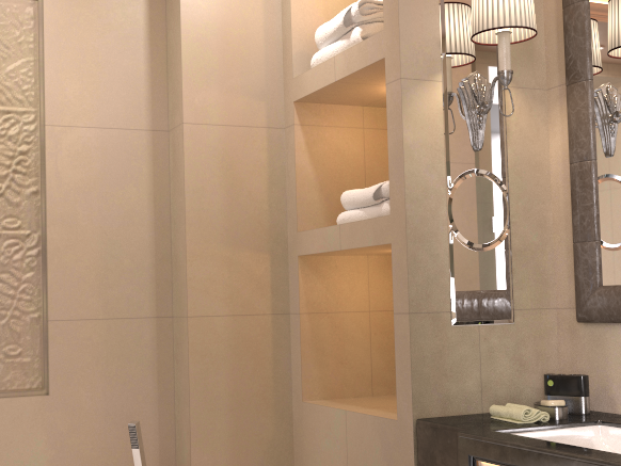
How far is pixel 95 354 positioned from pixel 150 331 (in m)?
0.20

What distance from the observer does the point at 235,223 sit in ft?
10.4

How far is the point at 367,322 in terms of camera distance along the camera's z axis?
3.28 metres

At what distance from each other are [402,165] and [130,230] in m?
1.05

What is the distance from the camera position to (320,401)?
124 inches

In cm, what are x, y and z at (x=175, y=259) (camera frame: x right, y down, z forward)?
(-46, 9, 319)

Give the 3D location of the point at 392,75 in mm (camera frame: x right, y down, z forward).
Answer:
(225, -436, 2644)

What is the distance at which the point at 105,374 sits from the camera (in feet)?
10.1

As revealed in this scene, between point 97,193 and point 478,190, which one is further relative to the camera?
point 97,193

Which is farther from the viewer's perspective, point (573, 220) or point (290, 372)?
point (290, 372)

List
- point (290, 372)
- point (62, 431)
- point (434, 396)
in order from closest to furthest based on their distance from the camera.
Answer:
point (434, 396), point (62, 431), point (290, 372)

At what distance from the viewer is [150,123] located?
323 cm

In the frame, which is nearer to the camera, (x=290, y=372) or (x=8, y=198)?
(x=8, y=198)

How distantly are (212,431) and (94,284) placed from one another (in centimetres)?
62

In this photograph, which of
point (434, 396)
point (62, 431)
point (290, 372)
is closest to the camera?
point (434, 396)

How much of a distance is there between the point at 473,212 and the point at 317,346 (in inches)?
31.6

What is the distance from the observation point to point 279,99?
3.28m

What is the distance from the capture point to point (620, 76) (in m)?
2.54

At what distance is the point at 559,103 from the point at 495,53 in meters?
0.24

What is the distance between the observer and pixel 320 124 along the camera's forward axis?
3260mm

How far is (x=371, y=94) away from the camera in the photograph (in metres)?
3.15

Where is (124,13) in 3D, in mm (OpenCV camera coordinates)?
(-636, -750, 3216)

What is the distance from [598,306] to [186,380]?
1.31 m
